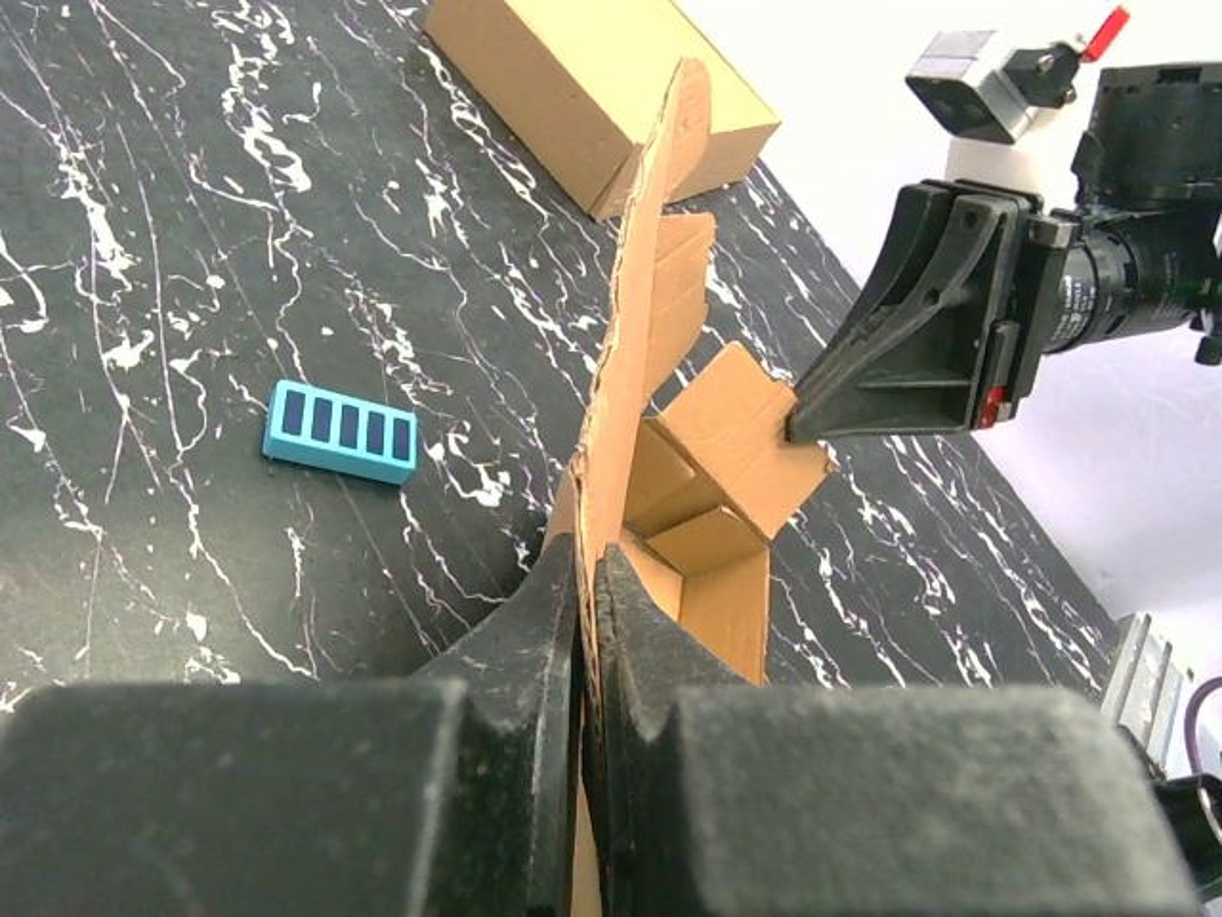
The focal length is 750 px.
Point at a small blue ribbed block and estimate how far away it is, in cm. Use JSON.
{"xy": [329, 430], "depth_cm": 29.4}
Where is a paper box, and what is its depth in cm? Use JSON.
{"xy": [694, 486], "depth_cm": 33.1}
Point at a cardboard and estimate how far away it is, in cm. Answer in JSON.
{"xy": [575, 71], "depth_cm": 48.3}
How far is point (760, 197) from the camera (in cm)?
71.1
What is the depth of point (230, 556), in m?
0.261
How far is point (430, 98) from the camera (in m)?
0.485
